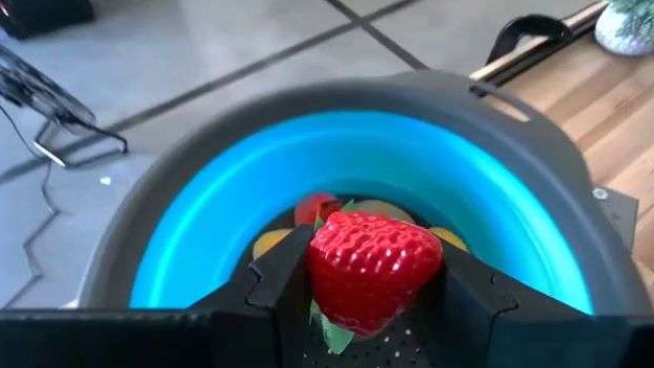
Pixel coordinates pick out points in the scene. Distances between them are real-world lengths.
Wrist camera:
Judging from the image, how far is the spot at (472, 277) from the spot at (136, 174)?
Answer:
1.67 m
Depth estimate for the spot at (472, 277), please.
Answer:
0.07 m
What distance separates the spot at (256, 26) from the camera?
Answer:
2.15 m
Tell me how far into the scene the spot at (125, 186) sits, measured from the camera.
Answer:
1.46 m
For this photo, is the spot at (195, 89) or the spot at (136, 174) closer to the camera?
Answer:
the spot at (136, 174)
